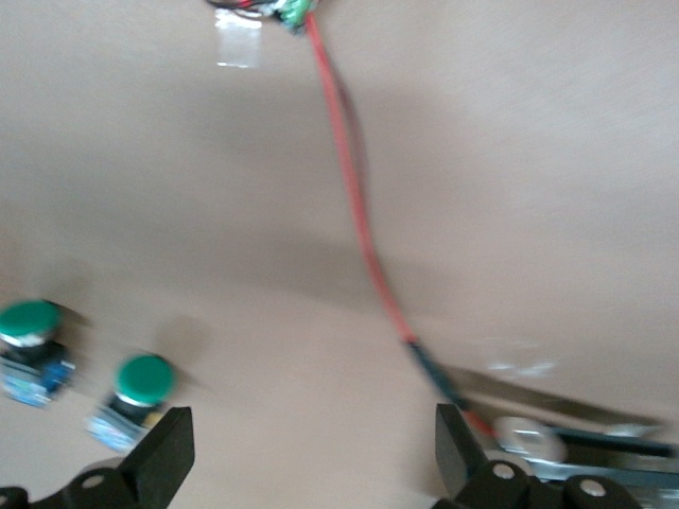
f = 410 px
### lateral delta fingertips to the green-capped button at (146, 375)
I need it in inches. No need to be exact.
Centering the tool tip on the green-capped button at (146, 375) calls for a sideways translation of 5 inches to the left.

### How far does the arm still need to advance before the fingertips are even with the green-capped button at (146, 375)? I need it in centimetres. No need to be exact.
In the gripper's forward direction, the gap from the tips to the green-capped button at (146, 375) measures 13 centimetres.

